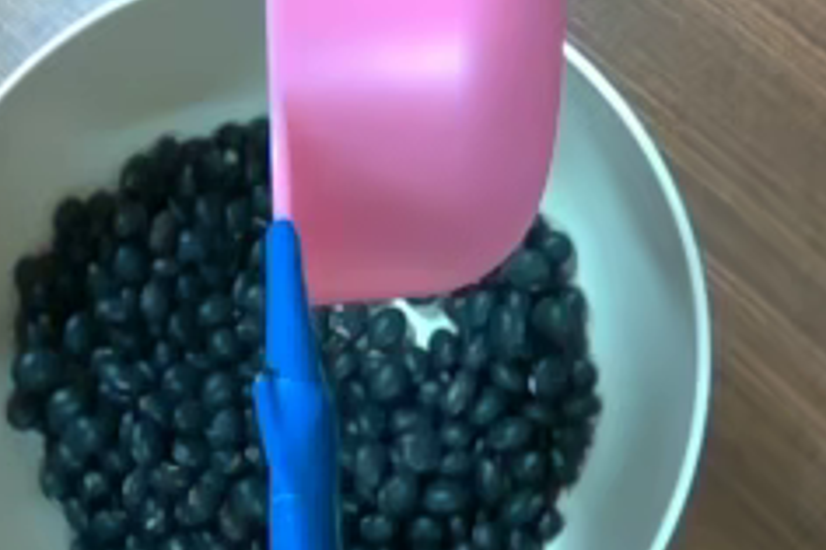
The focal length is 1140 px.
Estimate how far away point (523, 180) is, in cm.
13.9
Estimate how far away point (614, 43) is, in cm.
33.0
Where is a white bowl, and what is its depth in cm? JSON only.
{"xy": [152, 71], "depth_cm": 26.6}
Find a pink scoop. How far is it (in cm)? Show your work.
Pixel: (418, 29)
Edges: (267, 19), (561, 19)
Span in the image = 561 - 267 = 294 px
Real span ≈ 3.6 cm
Distance from the camera = focal length · real span / span in the image = 1140 · 3.6 / 294 = 14.0 cm
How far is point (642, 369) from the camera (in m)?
0.242
